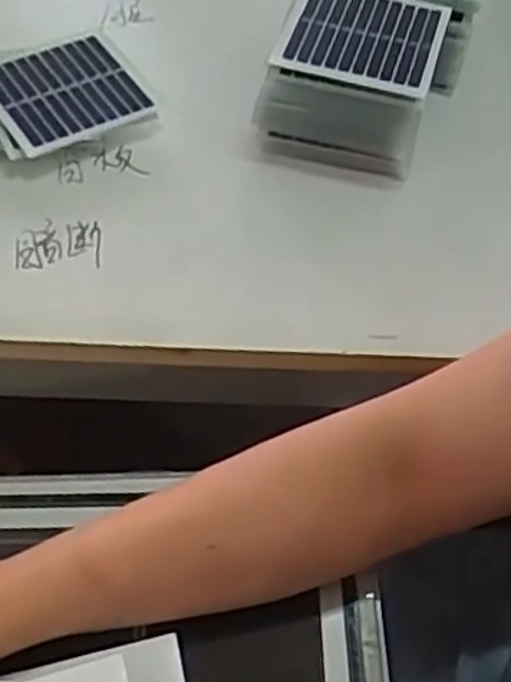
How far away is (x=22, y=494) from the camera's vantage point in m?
0.442

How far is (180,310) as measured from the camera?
55.0 centimetres

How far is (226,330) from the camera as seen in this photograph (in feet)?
1.848

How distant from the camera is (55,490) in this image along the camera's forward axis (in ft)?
1.448

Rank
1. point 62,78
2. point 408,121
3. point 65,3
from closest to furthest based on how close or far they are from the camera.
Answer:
point 408,121 → point 62,78 → point 65,3

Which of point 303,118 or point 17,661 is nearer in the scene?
point 17,661

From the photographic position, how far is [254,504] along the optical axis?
371 millimetres

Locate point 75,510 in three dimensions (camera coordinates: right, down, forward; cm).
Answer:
(-9.3, 8.8, 43.5)

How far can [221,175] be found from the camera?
20.15 inches

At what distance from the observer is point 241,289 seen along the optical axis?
547 millimetres

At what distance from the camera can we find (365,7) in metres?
0.507

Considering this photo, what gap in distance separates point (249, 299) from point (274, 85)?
0.438ft

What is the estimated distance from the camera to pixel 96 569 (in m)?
0.354

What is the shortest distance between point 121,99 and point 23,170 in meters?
0.075

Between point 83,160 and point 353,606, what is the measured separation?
29.8 cm

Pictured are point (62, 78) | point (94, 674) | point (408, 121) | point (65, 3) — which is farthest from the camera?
point (65, 3)

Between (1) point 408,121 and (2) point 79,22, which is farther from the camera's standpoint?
(2) point 79,22

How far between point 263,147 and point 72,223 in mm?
120

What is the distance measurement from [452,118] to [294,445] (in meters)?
0.278

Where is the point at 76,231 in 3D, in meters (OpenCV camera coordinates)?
(-0.096, -0.058, 0.474)

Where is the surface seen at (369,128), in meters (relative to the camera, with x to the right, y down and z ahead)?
(0.066, -0.121, 0.492)

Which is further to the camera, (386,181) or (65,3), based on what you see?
(65,3)

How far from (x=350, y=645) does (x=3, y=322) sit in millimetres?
234
